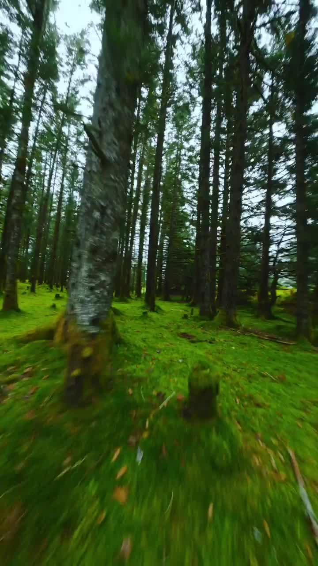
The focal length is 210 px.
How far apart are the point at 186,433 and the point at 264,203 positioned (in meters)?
12.5

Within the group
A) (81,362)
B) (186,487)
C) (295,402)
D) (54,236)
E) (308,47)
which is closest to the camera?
(186,487)

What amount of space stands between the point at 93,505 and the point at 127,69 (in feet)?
12.2

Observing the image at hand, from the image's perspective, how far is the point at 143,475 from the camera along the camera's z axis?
1482mm

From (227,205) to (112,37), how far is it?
43.5 ft

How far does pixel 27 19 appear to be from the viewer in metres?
5.25

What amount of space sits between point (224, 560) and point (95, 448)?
1.03m

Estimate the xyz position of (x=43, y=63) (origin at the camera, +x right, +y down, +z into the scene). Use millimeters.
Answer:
(-2955, -5622, 5340)

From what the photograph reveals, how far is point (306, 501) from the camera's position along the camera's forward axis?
136cm

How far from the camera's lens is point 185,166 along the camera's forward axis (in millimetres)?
15492

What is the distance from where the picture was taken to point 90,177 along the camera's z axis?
2.20 metres

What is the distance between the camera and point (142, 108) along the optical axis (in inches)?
142

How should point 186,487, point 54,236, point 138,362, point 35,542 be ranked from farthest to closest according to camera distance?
point 54,236 > point 138,362 > point 186,487 > point 35,542

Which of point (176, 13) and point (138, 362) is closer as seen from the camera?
point (138, 362)

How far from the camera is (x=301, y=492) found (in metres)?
1.42

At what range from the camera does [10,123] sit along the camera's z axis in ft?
18.9

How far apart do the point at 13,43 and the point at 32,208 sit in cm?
1569

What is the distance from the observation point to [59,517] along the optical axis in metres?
1.21

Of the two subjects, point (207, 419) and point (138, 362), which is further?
point (138, 362)

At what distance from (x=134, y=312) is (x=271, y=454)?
7443 millimetres

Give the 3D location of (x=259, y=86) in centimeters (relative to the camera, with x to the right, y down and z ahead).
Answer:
(387, -757, 803)

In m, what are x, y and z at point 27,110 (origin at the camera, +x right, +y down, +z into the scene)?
(-3.48, -4.56, 5.52)

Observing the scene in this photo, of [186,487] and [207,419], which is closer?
[186,487]
